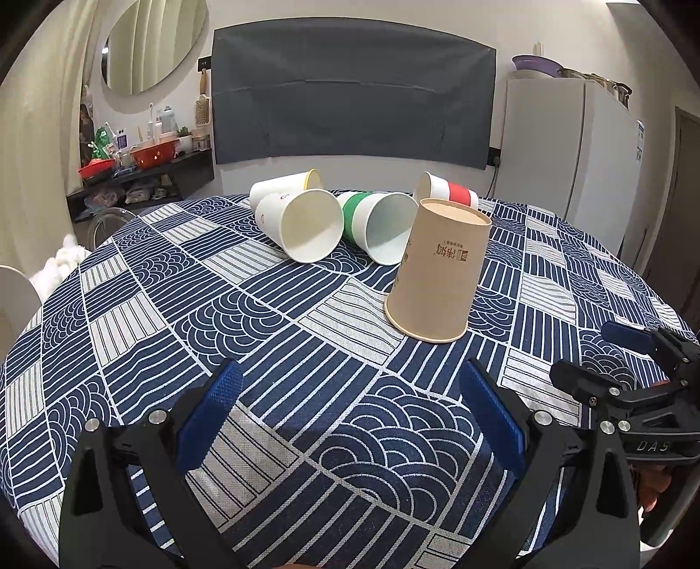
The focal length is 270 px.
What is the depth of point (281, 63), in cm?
72.2
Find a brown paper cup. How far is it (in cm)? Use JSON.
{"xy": [440, 272], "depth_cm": 16.0}
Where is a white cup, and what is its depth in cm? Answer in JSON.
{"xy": [302, 223], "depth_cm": 25.7}
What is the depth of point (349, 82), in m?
0.792
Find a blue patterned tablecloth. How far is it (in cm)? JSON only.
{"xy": [219, 315], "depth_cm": 19.7}
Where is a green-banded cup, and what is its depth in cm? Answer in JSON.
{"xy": [379, 226], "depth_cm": 30.6}
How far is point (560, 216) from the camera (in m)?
0.694
